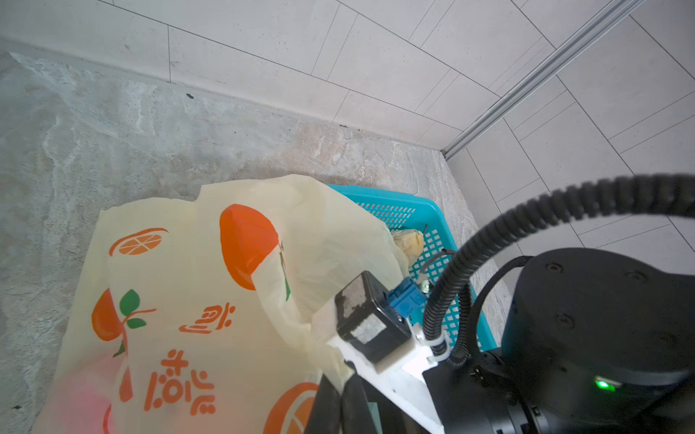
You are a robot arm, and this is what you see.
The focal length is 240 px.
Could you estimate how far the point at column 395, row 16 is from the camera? It's roughly 0.430 m from the lens.
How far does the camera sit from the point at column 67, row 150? The depth is 0.280 m.
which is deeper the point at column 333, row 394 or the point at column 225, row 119 The point at column 225, row 119 is deeper.
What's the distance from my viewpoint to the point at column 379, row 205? The point at column 379, row 205 sits about 0.413 m away.
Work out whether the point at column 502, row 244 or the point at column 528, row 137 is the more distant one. The point at column 528, row 137, I'd say.
